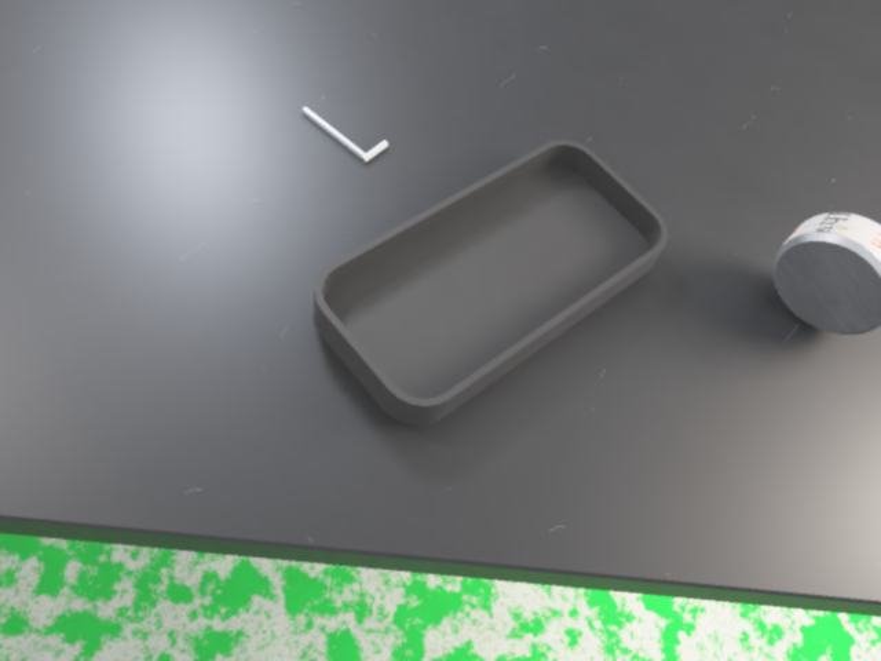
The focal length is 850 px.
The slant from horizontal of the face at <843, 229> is 28 deg.
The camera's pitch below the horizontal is 57 deg.
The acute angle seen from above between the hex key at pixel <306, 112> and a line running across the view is 40 deg.
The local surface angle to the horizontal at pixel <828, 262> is 90 deg.
